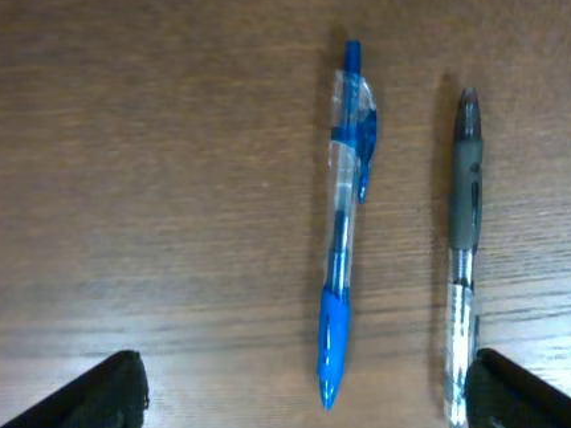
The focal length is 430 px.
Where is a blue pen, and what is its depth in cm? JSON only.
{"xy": [353, 133], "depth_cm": 15.0}
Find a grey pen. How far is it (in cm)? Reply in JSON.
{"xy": [464, 202], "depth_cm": 15.5}
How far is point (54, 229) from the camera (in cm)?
17.0
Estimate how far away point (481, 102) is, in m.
0.154
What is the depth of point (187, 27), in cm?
14.9
